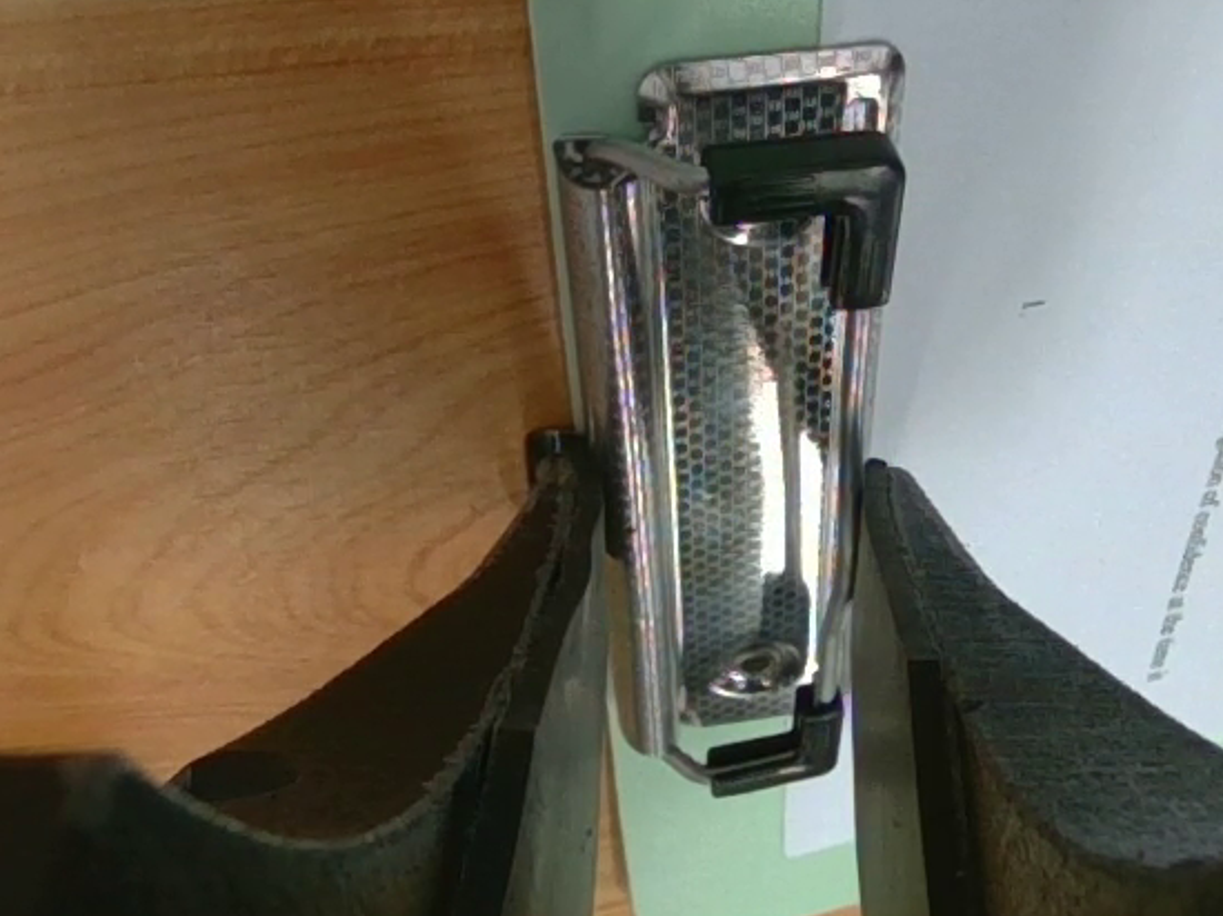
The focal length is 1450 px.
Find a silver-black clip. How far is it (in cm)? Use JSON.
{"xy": [757, 410], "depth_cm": 13.6}
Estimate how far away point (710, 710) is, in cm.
16.8
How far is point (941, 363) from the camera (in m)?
0.151
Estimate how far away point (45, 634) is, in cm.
14.8
